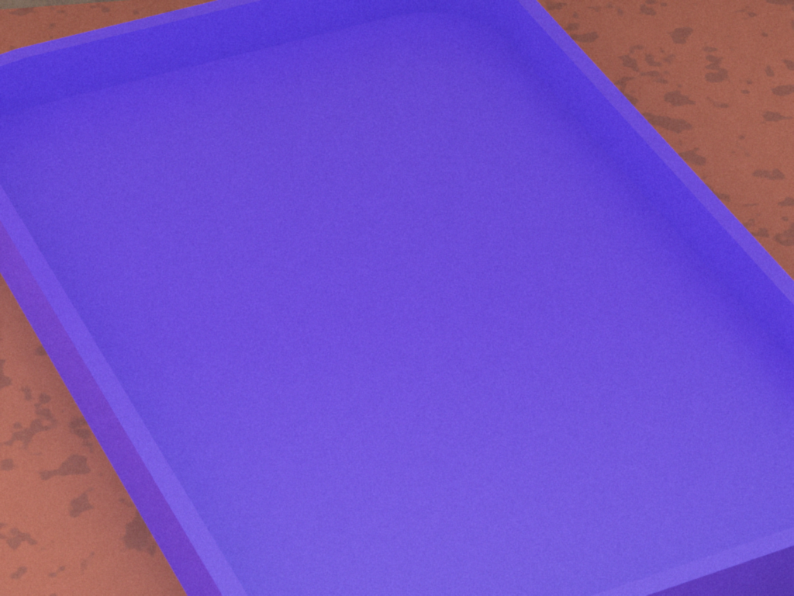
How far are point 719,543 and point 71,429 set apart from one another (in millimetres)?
136

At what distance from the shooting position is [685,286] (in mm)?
615

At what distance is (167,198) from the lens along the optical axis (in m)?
0.636

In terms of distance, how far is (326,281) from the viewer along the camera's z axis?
0.614 meters

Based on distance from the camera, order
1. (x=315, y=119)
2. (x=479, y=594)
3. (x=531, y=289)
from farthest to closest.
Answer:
(x=315, y=119) → (x=531, y=289) → (x=479, y=594)

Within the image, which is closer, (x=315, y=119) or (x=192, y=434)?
(x=192, y=434)

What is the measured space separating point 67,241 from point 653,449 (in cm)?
14.2

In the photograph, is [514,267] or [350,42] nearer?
[514,267]

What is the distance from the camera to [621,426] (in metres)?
0.579

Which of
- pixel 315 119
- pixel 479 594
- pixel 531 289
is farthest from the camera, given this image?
pixel 315 119

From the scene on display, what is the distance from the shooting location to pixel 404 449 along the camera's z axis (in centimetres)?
57.2

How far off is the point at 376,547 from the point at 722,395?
86mm

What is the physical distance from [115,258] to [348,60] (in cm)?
9.3

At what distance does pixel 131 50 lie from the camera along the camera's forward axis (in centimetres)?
66.6

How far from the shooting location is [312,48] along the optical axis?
2.242ft

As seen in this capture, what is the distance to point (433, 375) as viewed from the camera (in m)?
0.591

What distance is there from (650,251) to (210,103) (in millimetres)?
115

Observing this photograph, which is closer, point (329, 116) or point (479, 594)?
point (479, 594)

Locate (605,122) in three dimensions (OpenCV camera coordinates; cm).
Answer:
(4.9, -4.1, 64.9)

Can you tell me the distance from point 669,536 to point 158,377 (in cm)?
11.4

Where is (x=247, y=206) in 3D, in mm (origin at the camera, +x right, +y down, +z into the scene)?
(-34, -21, 634)

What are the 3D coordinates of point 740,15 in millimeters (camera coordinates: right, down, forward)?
(86, -71, 704)

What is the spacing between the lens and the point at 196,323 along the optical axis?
602 mm
